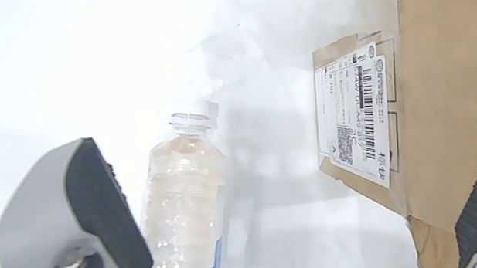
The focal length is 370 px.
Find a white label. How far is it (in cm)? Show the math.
Pixel: (351, 86)
Edge pixels: (350, 55), (354, 172)
Size in pixels = sqrt((354 - 350)^2 + (172 - 55)^2) = 117 px
Actual size: about 8.0 cm
Depth = focal length * actual size / size in pixels = 370 * 8.0 / 117 = 25.3 cm
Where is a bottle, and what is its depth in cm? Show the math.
Pixel: (182, 219)
Edge pixels: (146, 213), (221, 217)
Size in pixels = sqrt((221 - 146)^2 + (217 - 213)^2) = 75 px
Actual size: about 6.9 cm
Depth = focal length * actual size / size in pixels = 370 * 6.9 / 75 = 34.0 cm
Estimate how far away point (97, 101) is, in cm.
35.2
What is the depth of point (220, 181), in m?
0.340
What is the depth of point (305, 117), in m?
0.396
